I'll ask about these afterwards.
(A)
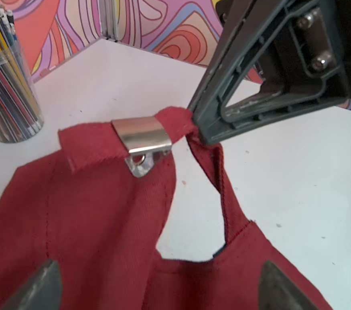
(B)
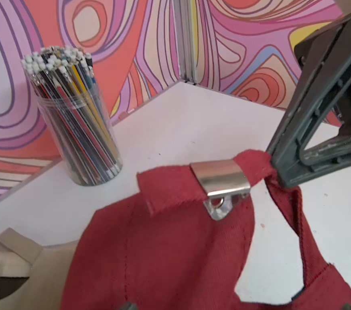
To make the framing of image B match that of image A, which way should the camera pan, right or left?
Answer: Right.
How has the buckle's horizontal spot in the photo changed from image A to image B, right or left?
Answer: Right.
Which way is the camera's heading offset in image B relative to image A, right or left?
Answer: Left.
